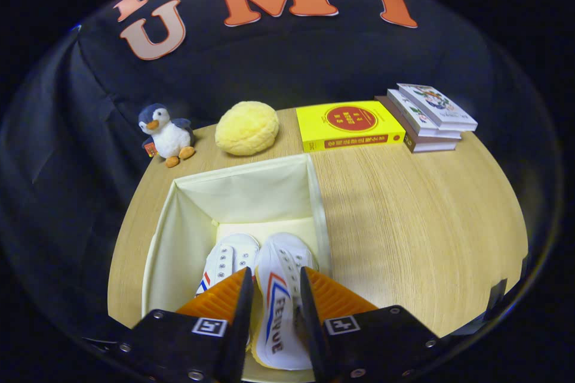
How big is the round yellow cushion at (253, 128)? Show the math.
True size ≈ 14.9 cm
Endpoints: (215, 128), (279, 128)
Apparent size = 279 − 215 = 64 px
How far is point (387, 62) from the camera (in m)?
0.44
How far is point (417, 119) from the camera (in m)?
0.36
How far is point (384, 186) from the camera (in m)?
0.34
